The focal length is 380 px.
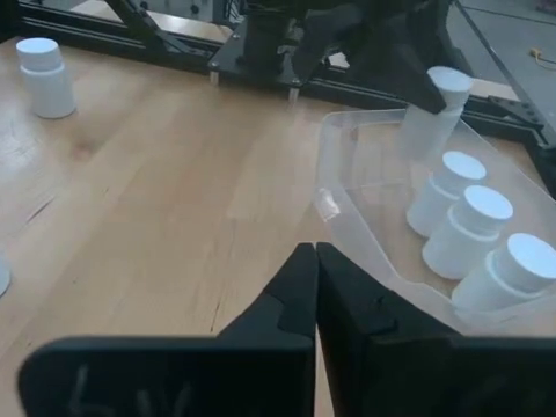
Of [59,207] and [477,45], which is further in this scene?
[477,45]

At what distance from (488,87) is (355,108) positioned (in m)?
0.258

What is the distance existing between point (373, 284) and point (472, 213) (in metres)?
0.223

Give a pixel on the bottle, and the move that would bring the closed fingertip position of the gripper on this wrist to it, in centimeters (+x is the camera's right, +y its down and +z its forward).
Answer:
[433, 130], offset (11.9, -8.3, 20.1)

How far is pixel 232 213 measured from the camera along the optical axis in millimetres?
325

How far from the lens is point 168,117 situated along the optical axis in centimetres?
41.5

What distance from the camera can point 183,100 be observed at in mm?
445

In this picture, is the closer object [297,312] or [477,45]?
[297,312]

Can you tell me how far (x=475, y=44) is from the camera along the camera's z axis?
331.4 centimetres

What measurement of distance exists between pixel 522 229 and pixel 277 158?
0.742 ft

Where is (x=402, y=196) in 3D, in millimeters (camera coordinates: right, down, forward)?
(124, -12, 375)

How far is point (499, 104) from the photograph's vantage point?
517mm

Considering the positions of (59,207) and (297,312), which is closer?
(297,312)

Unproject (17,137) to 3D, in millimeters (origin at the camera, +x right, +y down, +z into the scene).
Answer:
(-251, -69, 358)

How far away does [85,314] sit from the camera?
0.243 meters

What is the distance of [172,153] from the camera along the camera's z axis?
372 mm

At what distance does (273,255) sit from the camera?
300mm

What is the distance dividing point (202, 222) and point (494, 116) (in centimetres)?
43.0
